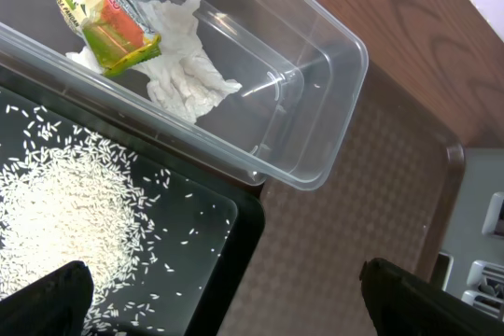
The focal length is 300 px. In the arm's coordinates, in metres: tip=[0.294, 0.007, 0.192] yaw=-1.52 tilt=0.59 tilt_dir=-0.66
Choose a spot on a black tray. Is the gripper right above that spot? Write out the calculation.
Black tray: pixel (191, 316)
Spot straight below the gripper: (135, 201)
Gap right in the image ~ 0.056 m
Gap up in the image ~ -0.120 m
Image right, in the arm's axes = (cos(yaw), sin(yaw)) = (cos(-1.52), sin(-1.52)) = (0.051, -0.999)
Image up, in the arm's axes = (-sin(yaw), cos(yaw)) = (0.999, 0.051)
Move = gap right * image right + gap up * image up = 0.056 * (0.051, -0.999) + (-0.120) * (0.999, 0.051) = (-0.117, -0.062) m
Target = tip + move = (0.294, 0.007) + (-0.117, -0.062) = (0.177, -0.055) m
Length of the move = sqrt((-0.117)**2 + (-0.062)**2) = 0.132 m
Lined up (within 0.02 m)? 0.132 >= 0.02, so no
